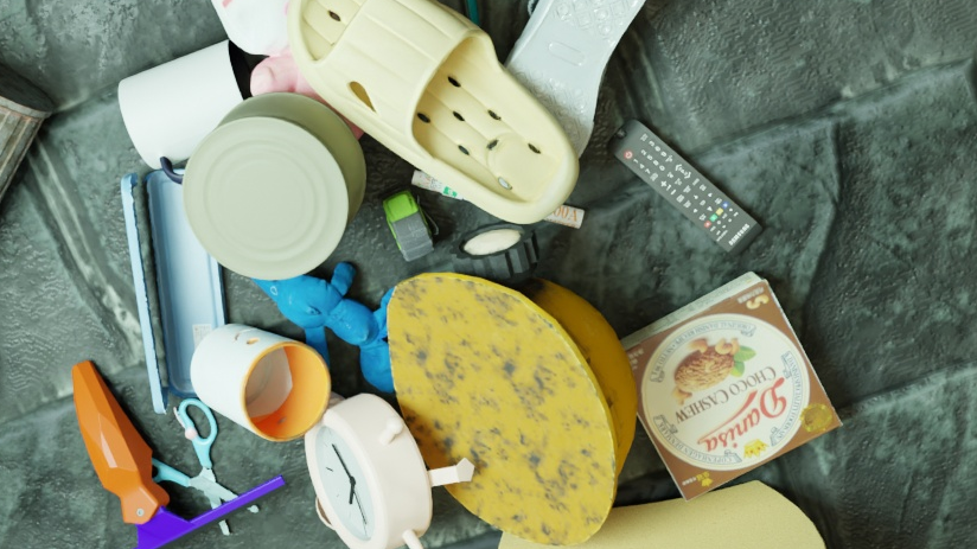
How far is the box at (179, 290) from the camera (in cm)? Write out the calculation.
Edges: (158, 169), (193, 396)
Real size: about 19.7 cm
Size in the image = sqrt((193 - 158)^2 + (396 - 169)^2) = 230 px
Focal length: about 1090 px
Depth = focal length * real size / size in the image = 1090 * 19.7 / 230 = 93.4 cm
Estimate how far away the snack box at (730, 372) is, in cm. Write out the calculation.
Edges: (682, 307), (762, 465)
Real size: about 15.0 cm
Size in the image = sqrt((762 - 682)^2 + (465 - 307)^2) = 177 px
Depth = focal length * real size / size in the image = 1090 * 15.0 / 177 = 92.4 cm
